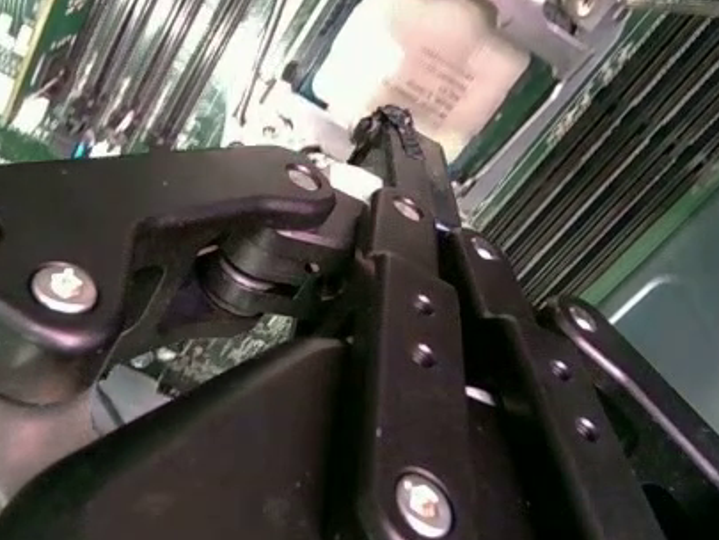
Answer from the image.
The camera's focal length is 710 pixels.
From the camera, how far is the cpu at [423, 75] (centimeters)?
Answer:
17.3 centimetres.
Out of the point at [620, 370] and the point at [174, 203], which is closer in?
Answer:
The point at [174, 203].
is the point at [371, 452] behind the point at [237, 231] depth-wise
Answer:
No.
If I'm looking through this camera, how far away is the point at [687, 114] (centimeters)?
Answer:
18.1 centimetres.
